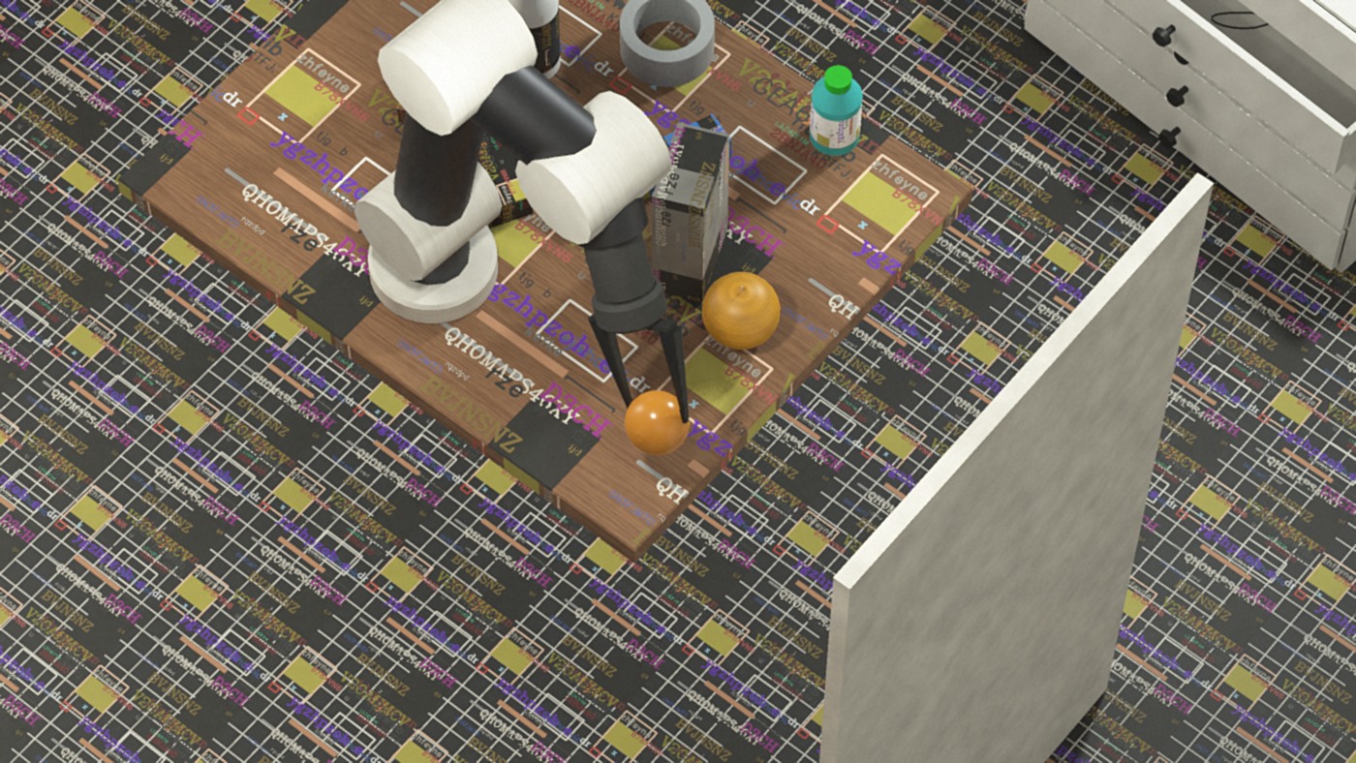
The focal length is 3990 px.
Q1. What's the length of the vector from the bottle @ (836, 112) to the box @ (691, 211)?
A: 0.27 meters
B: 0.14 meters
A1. A: 0.27 meters

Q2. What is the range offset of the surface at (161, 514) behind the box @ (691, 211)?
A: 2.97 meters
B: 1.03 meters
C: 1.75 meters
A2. B: 1.03 meters

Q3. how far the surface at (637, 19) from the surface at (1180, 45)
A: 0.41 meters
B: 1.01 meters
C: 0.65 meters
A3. B: 1.01 meters

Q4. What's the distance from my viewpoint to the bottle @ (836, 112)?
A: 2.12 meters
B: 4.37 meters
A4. B: 4.37 meters

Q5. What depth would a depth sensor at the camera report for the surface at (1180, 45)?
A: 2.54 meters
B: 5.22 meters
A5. B: 5.22 meters

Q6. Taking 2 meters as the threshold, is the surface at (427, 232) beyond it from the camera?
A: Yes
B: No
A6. A: Yes

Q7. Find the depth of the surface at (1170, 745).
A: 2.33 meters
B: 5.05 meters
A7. B: 5.05 meters

